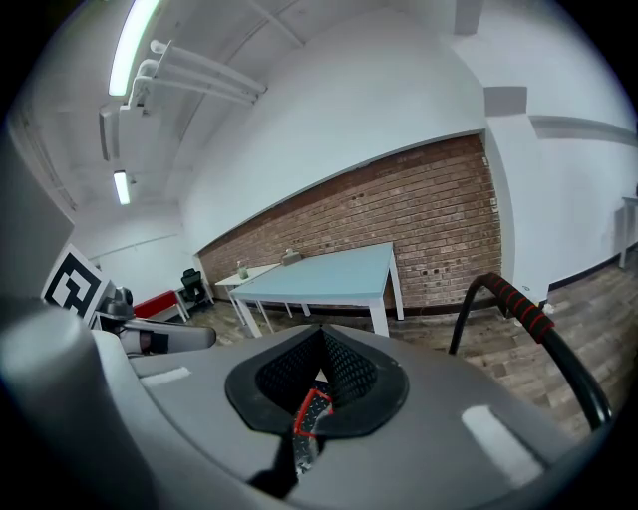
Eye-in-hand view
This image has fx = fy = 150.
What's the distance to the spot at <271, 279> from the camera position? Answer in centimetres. 114.6 cm
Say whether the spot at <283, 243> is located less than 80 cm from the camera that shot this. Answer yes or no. No
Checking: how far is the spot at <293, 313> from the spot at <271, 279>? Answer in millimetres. 1003 mm
